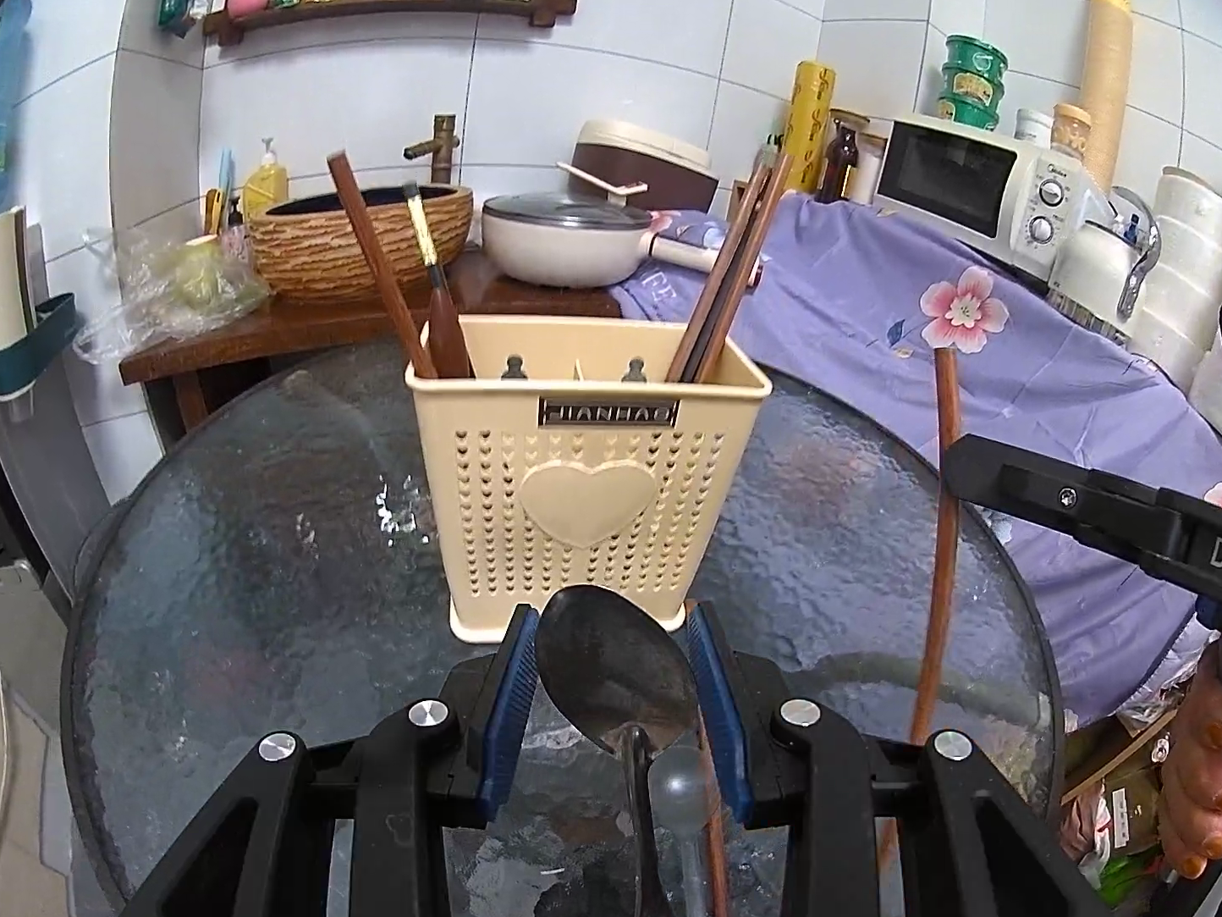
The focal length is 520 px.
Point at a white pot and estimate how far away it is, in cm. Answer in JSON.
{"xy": [564, 239], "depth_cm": 69.8}
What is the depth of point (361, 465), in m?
0.381
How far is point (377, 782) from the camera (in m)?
0.061
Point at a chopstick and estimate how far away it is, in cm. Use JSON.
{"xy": [717, 853], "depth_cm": 18.7}
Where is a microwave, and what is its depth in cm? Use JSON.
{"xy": [975, 184], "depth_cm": 67.6}
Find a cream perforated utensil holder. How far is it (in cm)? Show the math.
Position in the image: (590, 488)
Edge pixels: (428, 482), (739, 460)
Apparent span = sqrt((739 - 428)^2 + (482 - 460)^2) = 312 px
Actual span: about 13.1 cm
Depth = focal length * actual span / apparent span = 520 * 13.1 / 312 = 21.8 cm
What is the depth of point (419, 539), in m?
0.327
